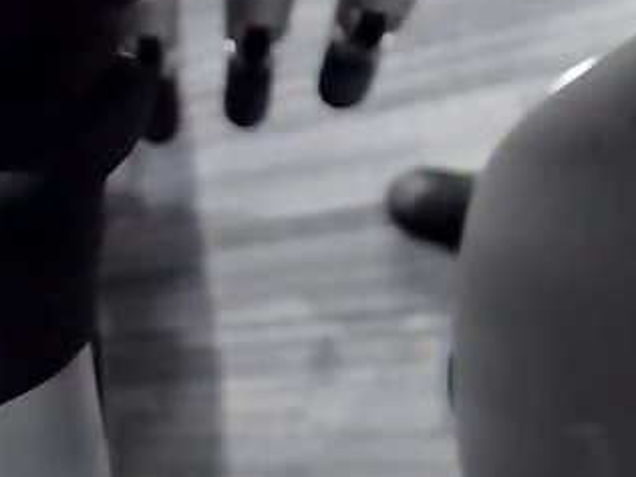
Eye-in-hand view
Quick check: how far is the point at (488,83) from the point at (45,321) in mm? 557 mm
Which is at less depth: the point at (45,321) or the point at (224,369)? The point at (45,321)
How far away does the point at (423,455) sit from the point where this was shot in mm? 597 mm
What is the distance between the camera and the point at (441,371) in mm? 591 mm
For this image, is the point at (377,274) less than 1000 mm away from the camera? Yep
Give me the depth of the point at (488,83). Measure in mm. 569 mm
